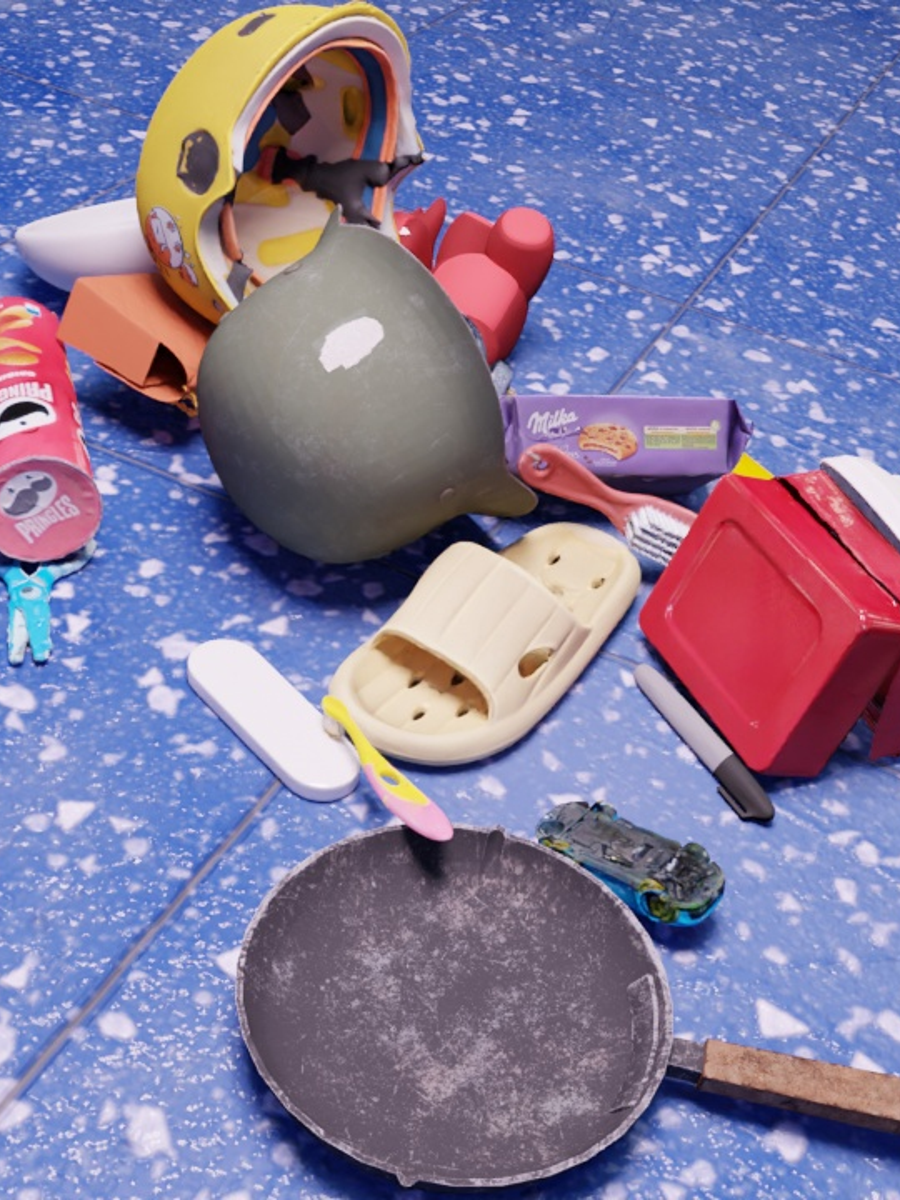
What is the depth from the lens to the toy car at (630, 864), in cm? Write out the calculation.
Edge pixels: (538, 823), (718, 901)
True span across the view ≈ 10.3 cm
Span in pixels = √((718 − 538)² + (901 − 823)²) = 196 px
Focal length ≈ 1530 px
Depth = focal length × true span / span in pixels = 1530 × 10.3 / 196 = 80.4 cm
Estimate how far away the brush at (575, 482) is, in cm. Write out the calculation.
Edge pixels: (517, 458), (682, 540)
True span across the view ≈ 12.1 cm
Span in pixels = √((682 − 517)² + (540 − 458)²) = 184 px
Depth = focal length × true span / span in pixels = 1530 × 12.1 / 184 = 100.6 cm
